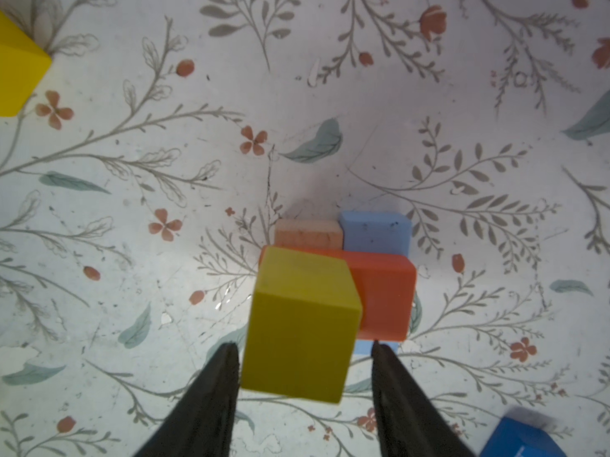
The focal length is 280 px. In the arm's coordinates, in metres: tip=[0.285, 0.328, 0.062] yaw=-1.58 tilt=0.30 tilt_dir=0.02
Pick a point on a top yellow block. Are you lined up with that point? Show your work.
Top yellow block: pixel (302, 317)
Going straight down, the gripper lands at: (302, 360)
Gap right in the image ≈ 0.001 m
Gap up in the image ≈ 0.026 m
Image right, in the arm's axes = (cos(yaw), sin(yaw)) = (cos(-1.58), sin(-1.58)) = (-0.009, -1.000)
Image up, in the arm's axes = (-sin(yaw), cos(yaw)) = (1.000, -0.009)
Move = gap right · image right + gap up · image up = 0.001 · (-0.009, -1.000) + 0.026 · (1.000, -0.009) = (0.026, -0.001) m
Target = tip + move = (0.285, 0.328) + (0.026, -0.001) = (0.311, 0.327) m
Length of the move = √(0.026² + (-0.001)²) = 0.026 m
Lined up (within 0.02 m)? 0.026 ≥ 0.02, so no
